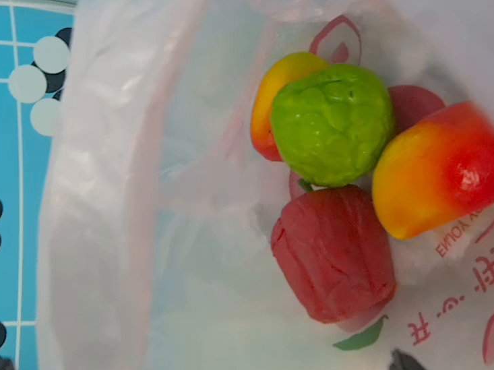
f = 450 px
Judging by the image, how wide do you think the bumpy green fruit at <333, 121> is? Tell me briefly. The bumpy green fruit at <333, 121>: about 7.0 cm.
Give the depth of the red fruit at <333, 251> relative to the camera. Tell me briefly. Its depth is about 27.4 cm.
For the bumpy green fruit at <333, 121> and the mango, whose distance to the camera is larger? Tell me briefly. The bumpy green fruit is further.
